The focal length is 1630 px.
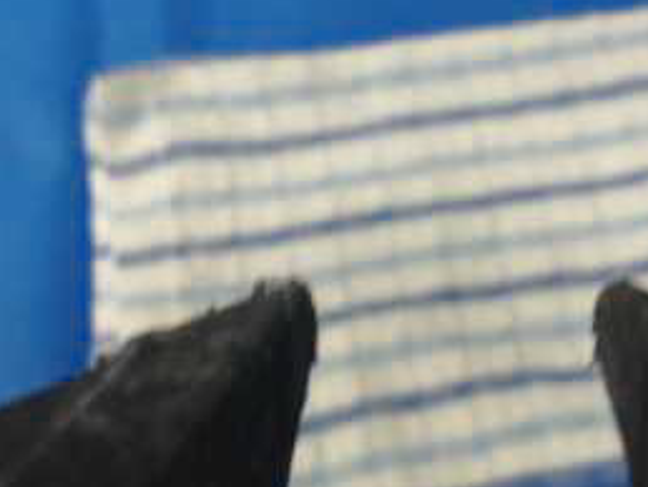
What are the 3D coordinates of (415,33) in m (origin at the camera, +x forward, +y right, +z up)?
(0.457, 0.026, 0.059)

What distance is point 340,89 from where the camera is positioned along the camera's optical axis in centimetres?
43.7

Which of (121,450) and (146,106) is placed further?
(146,106)

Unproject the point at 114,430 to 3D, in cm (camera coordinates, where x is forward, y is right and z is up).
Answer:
(11.2, -1.4, -1.3)

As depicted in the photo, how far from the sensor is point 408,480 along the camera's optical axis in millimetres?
385

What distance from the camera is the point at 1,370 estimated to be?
0.418 meters

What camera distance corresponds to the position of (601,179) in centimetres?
42.1

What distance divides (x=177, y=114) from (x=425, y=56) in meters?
0.068

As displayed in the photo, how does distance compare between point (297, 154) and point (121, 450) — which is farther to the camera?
point (297, 154)

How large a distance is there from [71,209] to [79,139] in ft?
0.073

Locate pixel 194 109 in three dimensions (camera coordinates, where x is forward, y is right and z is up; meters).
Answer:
(0.436, -0.034, 0.036)

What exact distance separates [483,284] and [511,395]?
0.032m

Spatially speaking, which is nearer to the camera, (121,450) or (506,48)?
(121,450)

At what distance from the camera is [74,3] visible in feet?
1.552

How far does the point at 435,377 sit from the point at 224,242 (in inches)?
2.61

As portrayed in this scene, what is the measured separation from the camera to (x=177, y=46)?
461 millimetres

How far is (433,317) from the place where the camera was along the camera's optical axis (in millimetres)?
405

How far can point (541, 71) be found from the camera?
0.435 metres

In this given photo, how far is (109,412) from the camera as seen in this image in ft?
0.379

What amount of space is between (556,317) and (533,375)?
0.056 feet
